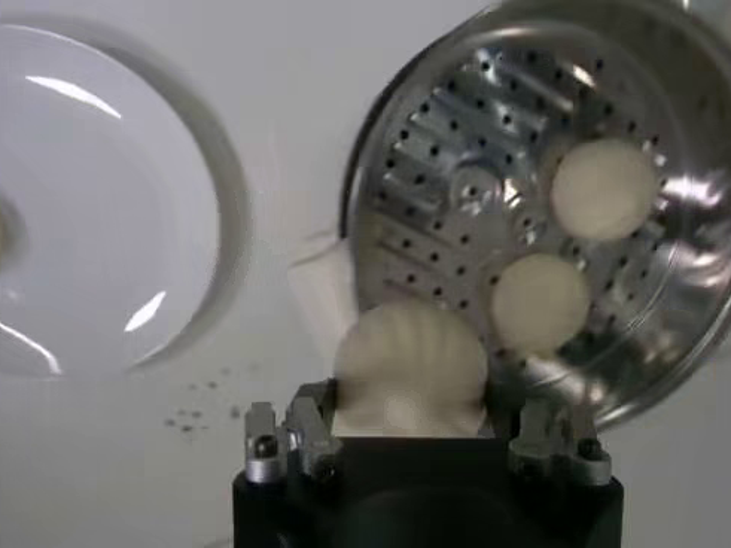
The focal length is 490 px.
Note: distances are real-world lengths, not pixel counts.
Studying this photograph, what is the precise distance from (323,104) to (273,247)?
151 mm

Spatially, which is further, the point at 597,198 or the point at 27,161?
the point at 27,161

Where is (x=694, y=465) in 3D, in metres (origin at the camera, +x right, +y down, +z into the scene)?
(0.349, 0.203, 0.496)

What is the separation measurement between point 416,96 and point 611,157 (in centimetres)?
14.6

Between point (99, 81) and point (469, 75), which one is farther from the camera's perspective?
point (99, 81)

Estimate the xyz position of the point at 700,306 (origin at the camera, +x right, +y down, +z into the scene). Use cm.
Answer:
(25.7, 2.5, 36.0)

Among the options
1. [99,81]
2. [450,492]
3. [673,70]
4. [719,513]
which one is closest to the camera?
[450,492]

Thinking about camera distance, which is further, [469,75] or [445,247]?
[445,247]

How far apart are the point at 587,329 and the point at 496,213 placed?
132 millimetres

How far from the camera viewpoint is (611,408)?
352mm

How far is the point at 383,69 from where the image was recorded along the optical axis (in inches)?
18.66

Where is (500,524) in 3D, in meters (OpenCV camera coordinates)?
(0.035, 0.065, 0.123)

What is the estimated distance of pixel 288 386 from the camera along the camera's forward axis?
21.58 inches

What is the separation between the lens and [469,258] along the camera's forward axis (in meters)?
0.382

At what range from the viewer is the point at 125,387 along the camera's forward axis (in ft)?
1.734

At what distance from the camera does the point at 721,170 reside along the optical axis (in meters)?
0.350

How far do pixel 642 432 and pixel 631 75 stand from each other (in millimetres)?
397

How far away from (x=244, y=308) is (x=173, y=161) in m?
0.162

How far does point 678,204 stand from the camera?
0.388 metres

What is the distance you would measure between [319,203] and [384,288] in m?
0.158

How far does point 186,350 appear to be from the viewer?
1.726 feet

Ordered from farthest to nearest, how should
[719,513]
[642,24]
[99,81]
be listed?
[719,513], [99,81], [642,24]

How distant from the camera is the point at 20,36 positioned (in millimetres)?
414
